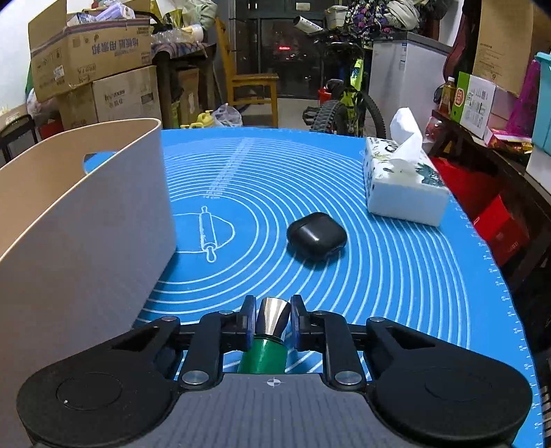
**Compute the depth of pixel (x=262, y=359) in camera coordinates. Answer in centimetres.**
9.9 cm

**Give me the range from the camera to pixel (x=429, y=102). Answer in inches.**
40.6 in

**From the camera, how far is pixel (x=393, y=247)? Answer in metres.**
0.232 m

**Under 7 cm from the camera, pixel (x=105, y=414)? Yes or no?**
yes

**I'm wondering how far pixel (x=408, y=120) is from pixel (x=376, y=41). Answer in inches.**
61.3 in

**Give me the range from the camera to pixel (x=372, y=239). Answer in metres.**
0.241 m

